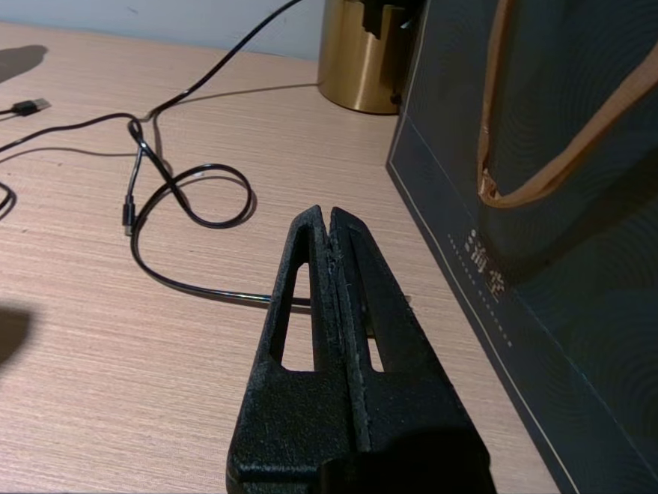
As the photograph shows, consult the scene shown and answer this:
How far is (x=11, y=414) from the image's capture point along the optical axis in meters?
0.235

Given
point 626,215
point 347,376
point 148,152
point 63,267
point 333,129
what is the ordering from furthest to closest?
point 333,129 → point 148,152 → point 63,267 → point 626,215 → point 347,376

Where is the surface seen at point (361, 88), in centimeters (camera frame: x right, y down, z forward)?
(3.1, -16.1, 49.3)

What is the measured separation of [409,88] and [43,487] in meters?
0.340

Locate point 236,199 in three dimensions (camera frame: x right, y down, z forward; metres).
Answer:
(-0.075, -0.038, 0.380)

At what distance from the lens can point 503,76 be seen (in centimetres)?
25.5

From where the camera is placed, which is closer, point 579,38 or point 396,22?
point 579,38

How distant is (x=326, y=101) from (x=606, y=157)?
0.355 metres

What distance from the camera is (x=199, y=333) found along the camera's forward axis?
0.287 meters

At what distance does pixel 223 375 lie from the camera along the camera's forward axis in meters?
0.270

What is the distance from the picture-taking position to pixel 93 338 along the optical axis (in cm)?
27.3

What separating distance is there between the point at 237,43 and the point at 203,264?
1.263 feet

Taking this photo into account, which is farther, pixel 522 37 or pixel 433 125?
pixel 433 125

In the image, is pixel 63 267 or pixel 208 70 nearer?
pixel 63 267

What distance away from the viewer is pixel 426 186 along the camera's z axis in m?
0.360

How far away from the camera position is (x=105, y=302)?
0.292 metres

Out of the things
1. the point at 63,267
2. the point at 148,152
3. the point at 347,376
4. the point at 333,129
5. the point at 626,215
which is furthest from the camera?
the point at 333,129

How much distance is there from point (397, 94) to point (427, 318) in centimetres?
26.2

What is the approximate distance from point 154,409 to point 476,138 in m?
0.237

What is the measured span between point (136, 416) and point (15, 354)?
8.3 cm

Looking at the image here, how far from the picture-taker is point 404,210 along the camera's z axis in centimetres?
39.7

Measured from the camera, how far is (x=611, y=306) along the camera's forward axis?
0.693 ft

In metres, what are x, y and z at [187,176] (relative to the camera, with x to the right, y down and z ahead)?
(-0.118, -0.058, 0.391)
